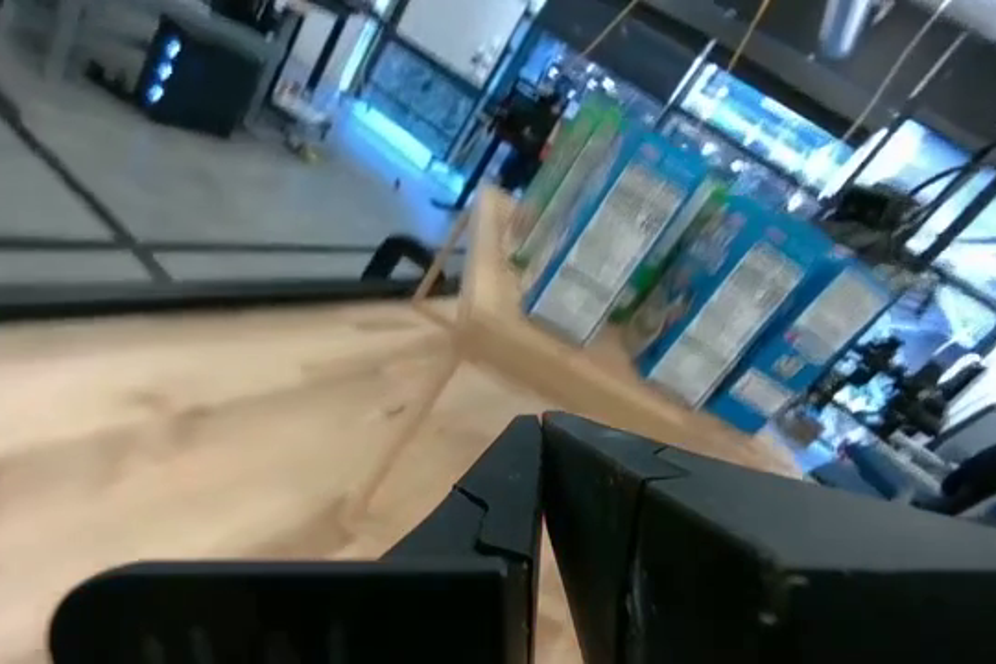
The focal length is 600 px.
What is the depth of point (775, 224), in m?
0.320
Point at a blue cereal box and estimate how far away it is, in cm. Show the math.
Position in the image: (843, 297)
Endpoints: (727, 419), (867, 270)
Size in pixels = sqrt((867 - 727)^2 + (419 - 270)^2) = 204 px
Physical size ≈ 11.6 cm
Distance = focal length * physical size / size in pixels = 600 * 11.6 / 204 = 34.1 cm
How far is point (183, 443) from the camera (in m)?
0.358
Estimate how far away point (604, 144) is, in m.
0.336
